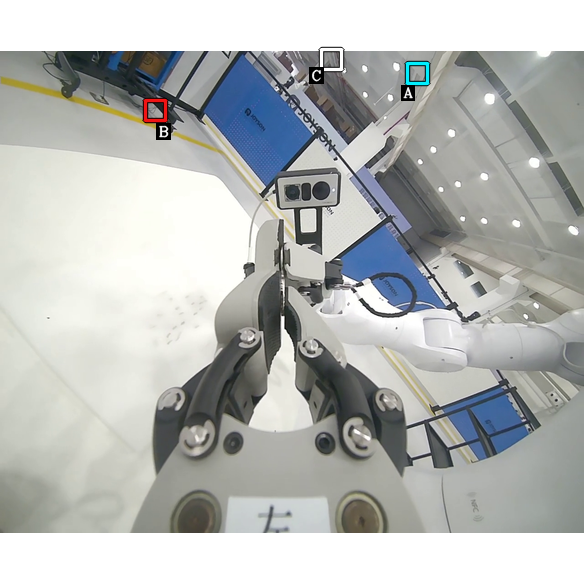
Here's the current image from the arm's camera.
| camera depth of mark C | 15.4 feet |
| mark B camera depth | 7.5 feet |
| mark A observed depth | 12.0 feet |
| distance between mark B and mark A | 15.2 feet |
